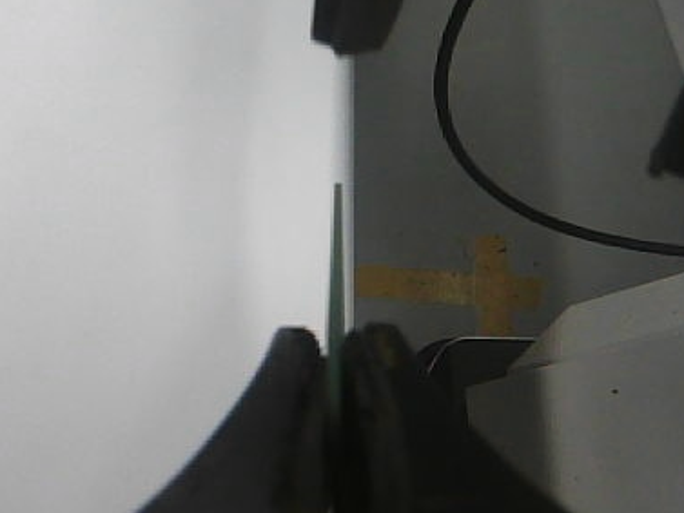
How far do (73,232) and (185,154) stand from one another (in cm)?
4.3

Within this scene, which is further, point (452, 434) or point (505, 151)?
point (505, 151)

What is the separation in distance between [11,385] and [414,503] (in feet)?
0.661

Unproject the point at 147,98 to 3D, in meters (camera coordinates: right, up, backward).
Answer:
(-0.065, 0.053, -0.293)

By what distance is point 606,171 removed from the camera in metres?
1.193

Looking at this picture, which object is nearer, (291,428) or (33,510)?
(291,428)

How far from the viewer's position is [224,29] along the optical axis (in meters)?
0.308

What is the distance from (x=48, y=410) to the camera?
9.90 inches

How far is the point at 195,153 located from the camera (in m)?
0.287

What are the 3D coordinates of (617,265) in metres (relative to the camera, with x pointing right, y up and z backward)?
(0.350, -0.011, -1.143)

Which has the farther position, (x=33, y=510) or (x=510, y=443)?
(x=510, y=443)

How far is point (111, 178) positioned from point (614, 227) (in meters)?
0.980

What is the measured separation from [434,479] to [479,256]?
1.059 metres

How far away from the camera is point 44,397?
0.253m

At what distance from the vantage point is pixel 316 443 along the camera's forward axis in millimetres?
98

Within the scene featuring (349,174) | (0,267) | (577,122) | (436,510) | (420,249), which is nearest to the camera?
(436,510)

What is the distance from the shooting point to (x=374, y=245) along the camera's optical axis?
112.0cm

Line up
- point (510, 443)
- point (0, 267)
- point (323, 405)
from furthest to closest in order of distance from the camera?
1. point (510, 443)
2. point (0, 267)
3. point (323, 405)

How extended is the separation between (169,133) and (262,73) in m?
0.039

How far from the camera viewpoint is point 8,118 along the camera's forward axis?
285 millimetres

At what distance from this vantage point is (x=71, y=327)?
261 mm

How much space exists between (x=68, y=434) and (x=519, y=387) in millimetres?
554

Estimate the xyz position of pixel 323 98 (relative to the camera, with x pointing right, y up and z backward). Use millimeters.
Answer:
(-6, 54, -301)
